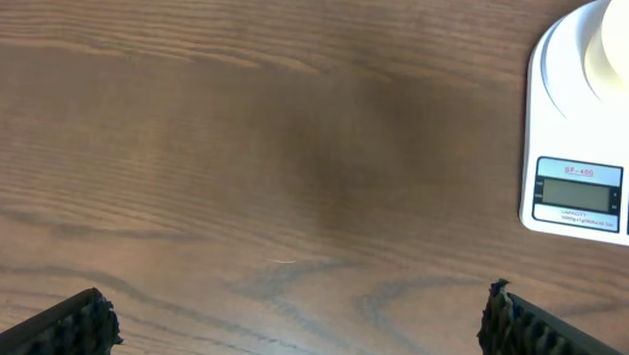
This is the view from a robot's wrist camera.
Guess how far point (138, 343) is from the lens. Answer in a sentence.
Answer:
It's 34 cm away.
If I drew a straight line from point (440, 84) to point (531, 79), how long would it be? Tell me briefly.
Answer:
roughly 8 cm
Range to point (123, 233)? Answer in a sentence.
Answer:
It's about 37 cm away.
How far is point (531, 79) from where the picture was taken? Tell me briefly.
Answer:
Depth: 36 cm.
If I'm looking through this camera, how far away is point (588, 121)? Tell me briefly.
Answer:
34 cm.
Which is closer to where the photo was taken from, point (59, 318) or point (440, 84)? Tell me briefly.
Answer:
Looks like point (59, 318).
How much distance separates the camera from point (333, 183)? Tell me briefly.
Answer:
About 37 cm.
